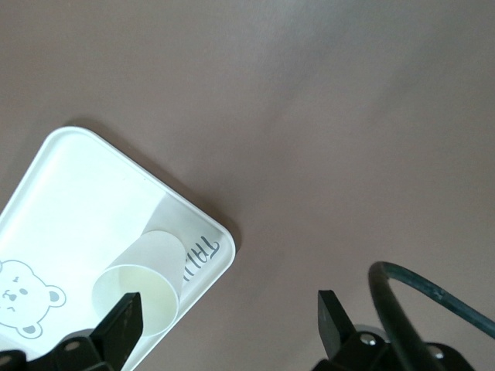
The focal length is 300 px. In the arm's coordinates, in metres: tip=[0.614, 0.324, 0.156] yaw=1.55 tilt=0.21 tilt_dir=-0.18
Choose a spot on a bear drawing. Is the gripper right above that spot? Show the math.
Bear drawing: pixel (26, 299)
Where the gripper would land: (242, 196)
Offset right in the image ≈ -0.259 m
Offset up in the image ≈ -0.130 m
Image right, in the arm's axes = (cos(yaw), sin(yaw)) = (cos(1.55), sin(1.55)) = (0.021, 1.000)
Image up, in the arm's axes = (-sin(yaw), cos(yaw)) = (-1.000, 0.021)
Move = offset right · image right + offset up · image up = -0.259 · (0.021, 1.000) + (-0.130) · (-1.000, 0.021) = (0.125, -0.262) m
Target = tip + move = (0.614, 0.324) + (0.125, -0.262) = (0.739, 0.062) m
Distance to move = √(0.125² + (-0.262)²) = 0.290 m
Lined up (within 0.02 m)? 0.290 ≥ 0.02, so no
